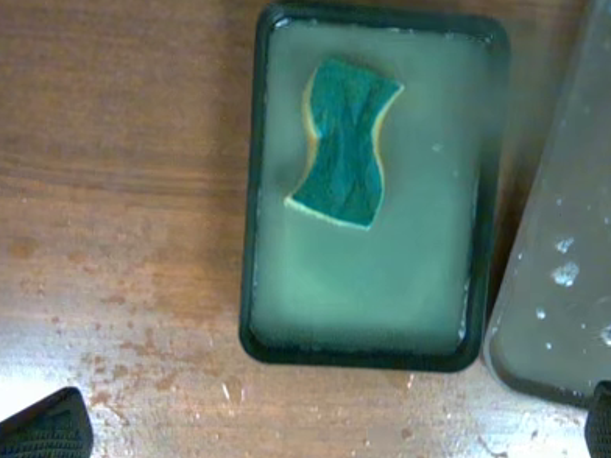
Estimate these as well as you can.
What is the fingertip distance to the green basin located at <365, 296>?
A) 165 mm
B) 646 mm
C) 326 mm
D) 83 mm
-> C
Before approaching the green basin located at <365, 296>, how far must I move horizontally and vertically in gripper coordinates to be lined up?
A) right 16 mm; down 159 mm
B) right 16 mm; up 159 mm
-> A
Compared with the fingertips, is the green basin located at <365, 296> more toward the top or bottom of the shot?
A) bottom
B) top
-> B
